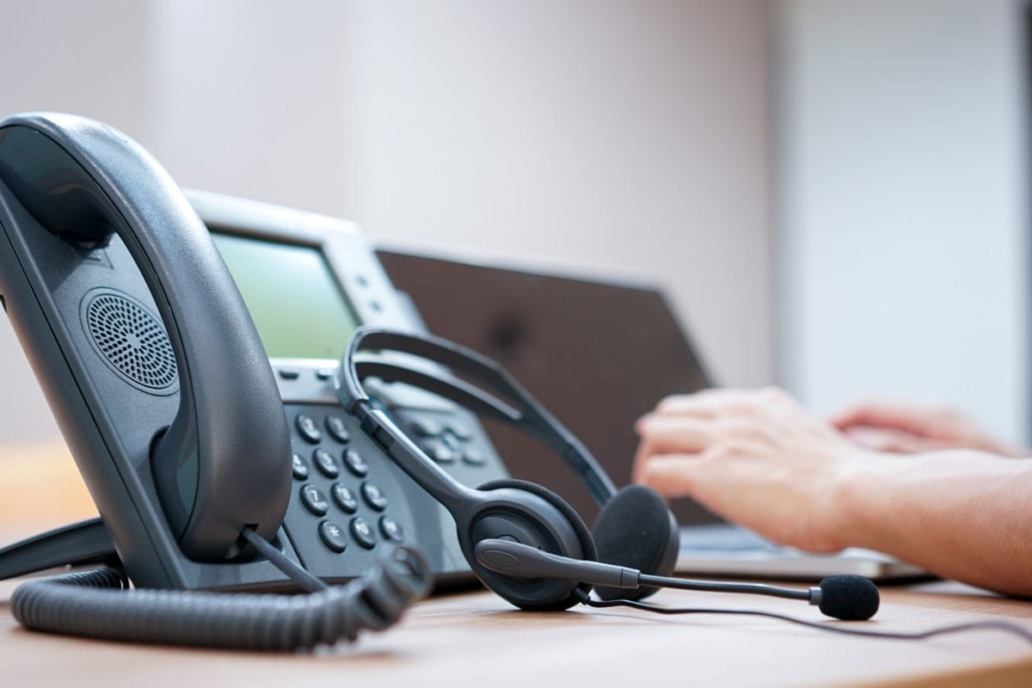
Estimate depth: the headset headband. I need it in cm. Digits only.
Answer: 73.7
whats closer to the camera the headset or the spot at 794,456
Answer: headset
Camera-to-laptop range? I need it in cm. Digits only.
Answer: 103.6
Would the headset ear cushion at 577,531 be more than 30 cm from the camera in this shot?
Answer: yes
